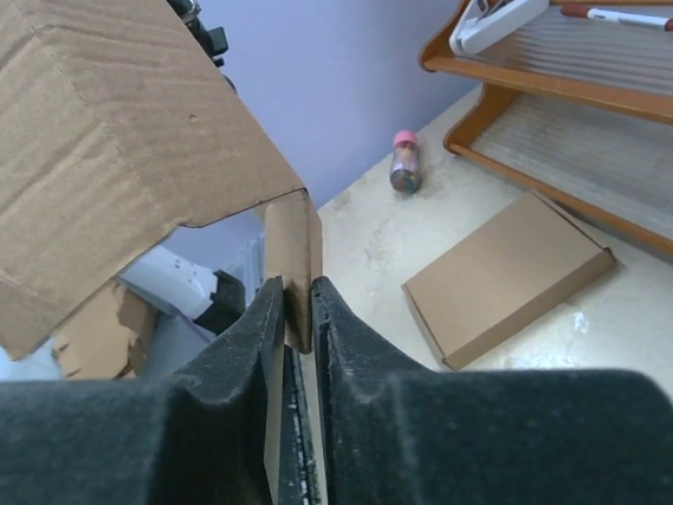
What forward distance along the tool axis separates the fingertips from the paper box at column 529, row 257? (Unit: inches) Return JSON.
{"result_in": 8.3}
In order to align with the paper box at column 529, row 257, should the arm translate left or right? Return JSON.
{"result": "right"}
